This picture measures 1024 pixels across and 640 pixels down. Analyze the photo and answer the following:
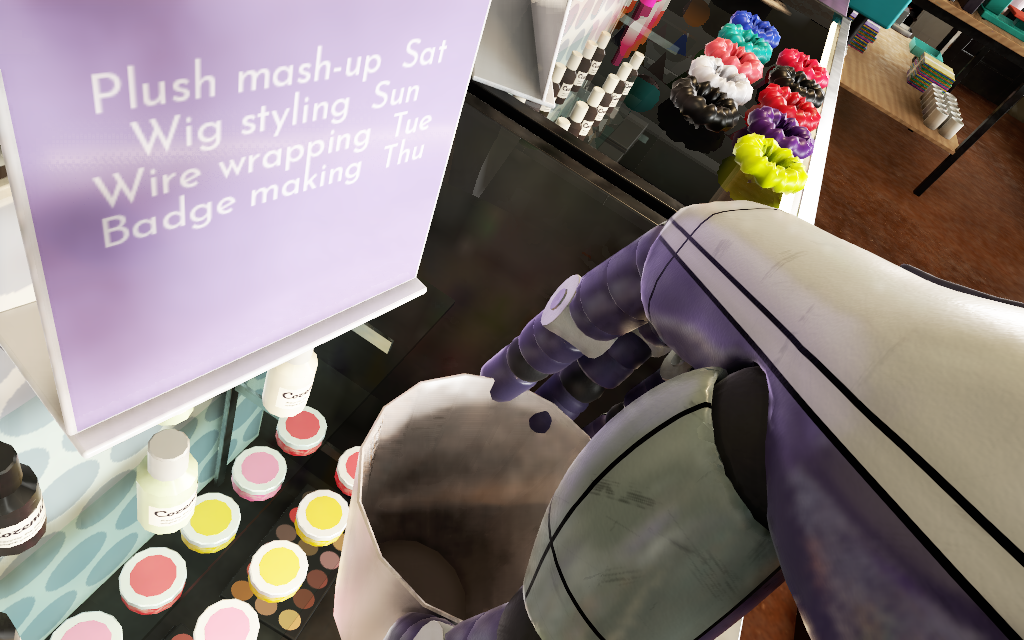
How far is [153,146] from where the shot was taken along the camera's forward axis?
218 millimetres

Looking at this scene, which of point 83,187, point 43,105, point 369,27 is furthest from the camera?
point 369,27

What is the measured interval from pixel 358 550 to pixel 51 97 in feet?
0.496

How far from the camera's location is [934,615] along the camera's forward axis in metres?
0.052

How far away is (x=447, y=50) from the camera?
0.979 feet

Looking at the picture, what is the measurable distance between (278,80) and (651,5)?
34.46 inches

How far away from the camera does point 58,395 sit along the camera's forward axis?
0.256 m

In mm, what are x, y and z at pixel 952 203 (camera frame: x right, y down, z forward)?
(2689, -711, 4030)

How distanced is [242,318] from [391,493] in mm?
139

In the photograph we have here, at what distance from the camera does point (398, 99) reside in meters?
0.294

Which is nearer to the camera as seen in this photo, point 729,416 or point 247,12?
point 729,416

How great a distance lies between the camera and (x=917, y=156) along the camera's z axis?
439.2 centimetres

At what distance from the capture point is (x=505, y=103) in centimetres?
61.4

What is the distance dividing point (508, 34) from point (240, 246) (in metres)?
0.518

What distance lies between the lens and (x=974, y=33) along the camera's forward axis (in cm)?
336.5

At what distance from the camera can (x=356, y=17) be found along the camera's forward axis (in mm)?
248

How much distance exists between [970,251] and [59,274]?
4.324 metres

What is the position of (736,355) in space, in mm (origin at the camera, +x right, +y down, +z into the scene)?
(30, 5, 89)

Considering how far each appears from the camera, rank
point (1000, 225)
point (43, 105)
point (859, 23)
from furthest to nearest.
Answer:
point (1000, 225), point (859, 23), point (43, 105)

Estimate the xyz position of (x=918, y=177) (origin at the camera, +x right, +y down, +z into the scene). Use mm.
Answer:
(2530, -887, 4109)

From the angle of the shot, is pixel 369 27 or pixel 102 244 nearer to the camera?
pixel 102 244

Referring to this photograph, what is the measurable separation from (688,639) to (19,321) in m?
0.323

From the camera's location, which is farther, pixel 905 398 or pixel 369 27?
pixel 369 27
